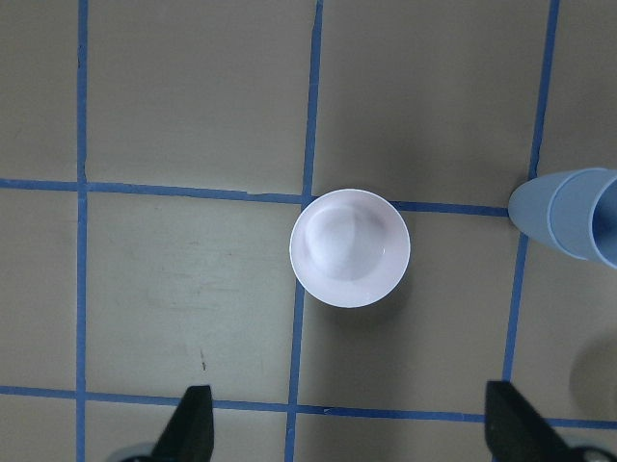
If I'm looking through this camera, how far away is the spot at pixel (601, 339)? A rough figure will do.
Depth: 50 centimeters.
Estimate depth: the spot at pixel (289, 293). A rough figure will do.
Its depth is about 49 centimeters.
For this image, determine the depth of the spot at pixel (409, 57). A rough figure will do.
46 centimeters, roughly.
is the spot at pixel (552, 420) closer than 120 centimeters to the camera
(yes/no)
Yes.
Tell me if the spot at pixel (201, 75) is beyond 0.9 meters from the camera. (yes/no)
No.
